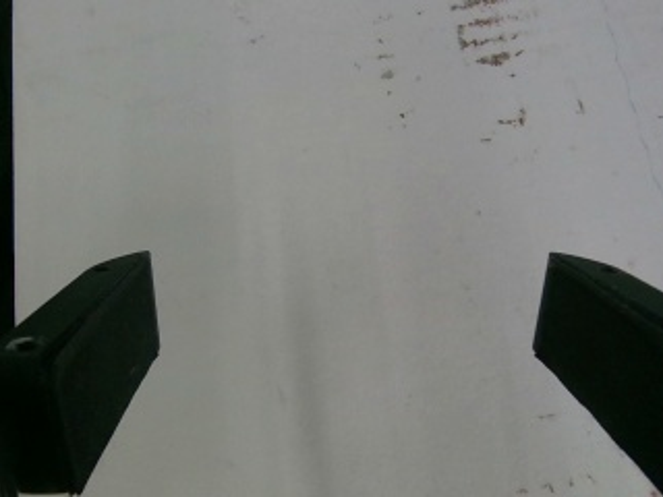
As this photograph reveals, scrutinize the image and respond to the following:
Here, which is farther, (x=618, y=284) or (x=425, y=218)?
(x=425, y=218)

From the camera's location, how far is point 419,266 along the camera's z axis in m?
0.205

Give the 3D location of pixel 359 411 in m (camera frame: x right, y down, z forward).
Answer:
(0.012, 0.069, 0.191)

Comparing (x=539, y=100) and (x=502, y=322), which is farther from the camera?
(x=539, y=100)

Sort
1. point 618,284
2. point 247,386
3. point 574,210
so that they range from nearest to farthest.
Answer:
point 618,284 < point 247,386 < point 574,210

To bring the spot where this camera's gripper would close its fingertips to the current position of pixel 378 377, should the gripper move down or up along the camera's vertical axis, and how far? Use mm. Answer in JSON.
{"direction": "down", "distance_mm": 49}

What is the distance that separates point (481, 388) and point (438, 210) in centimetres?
8.0

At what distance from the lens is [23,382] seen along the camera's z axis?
0.193ft

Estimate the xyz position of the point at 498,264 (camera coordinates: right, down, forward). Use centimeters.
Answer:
(7.5, 0.7, 20.7)

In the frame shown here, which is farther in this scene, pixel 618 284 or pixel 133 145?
pixel 133 145

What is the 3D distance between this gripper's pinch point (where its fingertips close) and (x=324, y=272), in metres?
0.089

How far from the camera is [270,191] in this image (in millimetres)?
208

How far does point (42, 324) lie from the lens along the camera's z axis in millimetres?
67

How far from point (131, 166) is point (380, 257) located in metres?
0.123

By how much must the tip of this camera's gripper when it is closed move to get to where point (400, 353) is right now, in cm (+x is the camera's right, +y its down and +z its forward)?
(2.8, 3.9, 8.4)

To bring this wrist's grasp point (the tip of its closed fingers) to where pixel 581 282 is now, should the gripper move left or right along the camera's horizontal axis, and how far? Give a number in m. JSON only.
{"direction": "right", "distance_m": 0.044}

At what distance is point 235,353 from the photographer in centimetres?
19.2

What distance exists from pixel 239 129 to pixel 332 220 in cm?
6.3

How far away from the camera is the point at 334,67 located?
0.222 metres

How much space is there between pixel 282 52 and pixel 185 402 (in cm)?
17.1

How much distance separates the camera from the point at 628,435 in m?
0.078

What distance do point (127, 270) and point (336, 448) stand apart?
13.6cm

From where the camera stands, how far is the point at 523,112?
0.223 meters

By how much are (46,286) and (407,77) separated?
0.195 m

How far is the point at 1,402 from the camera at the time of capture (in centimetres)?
6.0

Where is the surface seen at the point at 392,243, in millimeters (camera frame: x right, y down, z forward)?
(27, -2, 206)

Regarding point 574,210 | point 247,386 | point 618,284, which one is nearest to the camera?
point 618,284
